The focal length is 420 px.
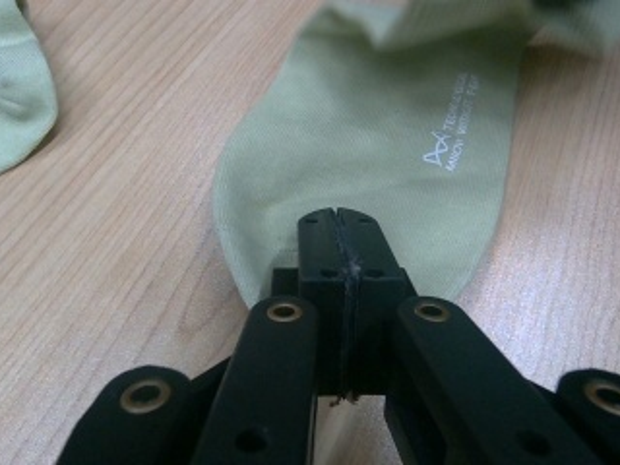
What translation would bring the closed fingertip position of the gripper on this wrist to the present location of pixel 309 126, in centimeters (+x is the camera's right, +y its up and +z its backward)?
(-0.6, 3.7, -0.6)

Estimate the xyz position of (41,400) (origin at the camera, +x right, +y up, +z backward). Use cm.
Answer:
(-6.5, -4.1, -9.9)

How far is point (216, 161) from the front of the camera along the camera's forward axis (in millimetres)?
131

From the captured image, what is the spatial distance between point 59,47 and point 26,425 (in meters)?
0.136

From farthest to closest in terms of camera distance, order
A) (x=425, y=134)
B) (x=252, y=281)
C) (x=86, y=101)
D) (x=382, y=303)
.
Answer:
(x=86, y=101)
(x=425, y=134)
(x=252, y=281)
(x=382, y=303)

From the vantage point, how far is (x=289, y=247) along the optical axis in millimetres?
101

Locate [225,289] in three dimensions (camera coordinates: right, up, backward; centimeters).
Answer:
(-2.2, -1.5, -10.7)

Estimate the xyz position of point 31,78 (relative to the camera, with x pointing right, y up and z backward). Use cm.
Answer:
(-8.9, 4.9, -13.0)

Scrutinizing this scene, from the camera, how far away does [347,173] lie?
11.2cm

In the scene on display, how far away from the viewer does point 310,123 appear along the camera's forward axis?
12.0 cm

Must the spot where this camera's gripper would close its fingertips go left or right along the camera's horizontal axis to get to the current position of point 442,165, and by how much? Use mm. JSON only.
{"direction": "right", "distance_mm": 30}

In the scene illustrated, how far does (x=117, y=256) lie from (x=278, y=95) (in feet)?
0.220

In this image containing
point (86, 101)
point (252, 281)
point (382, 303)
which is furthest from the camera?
point (86, 101)

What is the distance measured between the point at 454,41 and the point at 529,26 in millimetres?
32

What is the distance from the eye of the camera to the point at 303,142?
0.116 m

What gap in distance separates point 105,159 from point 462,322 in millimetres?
117

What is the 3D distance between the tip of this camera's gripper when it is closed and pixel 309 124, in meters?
0.039

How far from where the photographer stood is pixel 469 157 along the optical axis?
11.5cm

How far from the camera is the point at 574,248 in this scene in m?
0.117

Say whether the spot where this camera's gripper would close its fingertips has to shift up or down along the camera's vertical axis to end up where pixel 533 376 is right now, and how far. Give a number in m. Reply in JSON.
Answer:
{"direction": "down", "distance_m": 0.027}

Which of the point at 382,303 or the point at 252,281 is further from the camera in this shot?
the point at 252,281

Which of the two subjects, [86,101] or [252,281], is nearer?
[252,281]

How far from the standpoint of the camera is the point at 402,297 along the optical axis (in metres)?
0.076

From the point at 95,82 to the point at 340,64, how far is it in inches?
3.48

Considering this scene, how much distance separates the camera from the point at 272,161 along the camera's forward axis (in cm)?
11.1

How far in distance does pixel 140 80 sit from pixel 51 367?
0.101m
